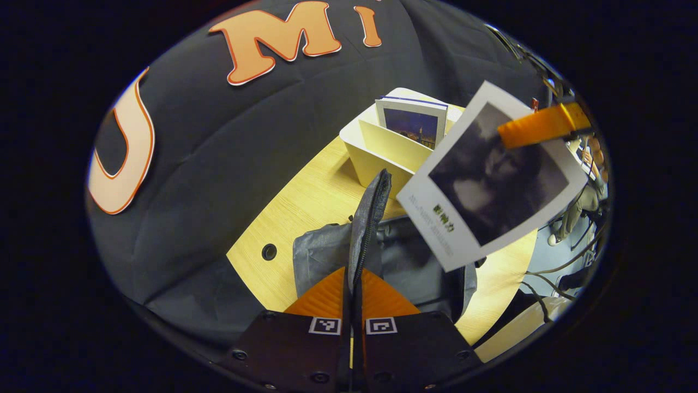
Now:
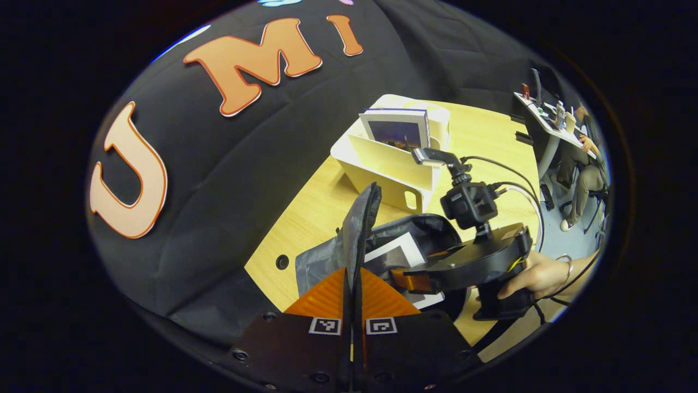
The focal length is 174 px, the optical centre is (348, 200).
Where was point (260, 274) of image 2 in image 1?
[244, 264]
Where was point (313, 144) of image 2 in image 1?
[316, 128]
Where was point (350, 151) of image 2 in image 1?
[360, 137]
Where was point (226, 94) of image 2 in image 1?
[238, 63]
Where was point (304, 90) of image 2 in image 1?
[317, 71]
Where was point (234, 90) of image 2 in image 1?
[247, 60]
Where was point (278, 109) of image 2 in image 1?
[287, 86]
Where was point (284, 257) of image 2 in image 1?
[272, 247]
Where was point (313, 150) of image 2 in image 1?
[315, 134]
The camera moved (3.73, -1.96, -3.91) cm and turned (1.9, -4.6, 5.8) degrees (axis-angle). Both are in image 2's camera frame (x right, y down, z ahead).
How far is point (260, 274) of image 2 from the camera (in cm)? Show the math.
Match in image 1: (244, 264)
Lens distortion: too large to triangulate
Depth by eye ≈ 51.5 cm
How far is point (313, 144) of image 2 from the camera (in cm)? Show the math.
Match in image 1: (316, 128)
Lens distortion: too large to triangulate
Depth by eye ≈ 59.9 cm
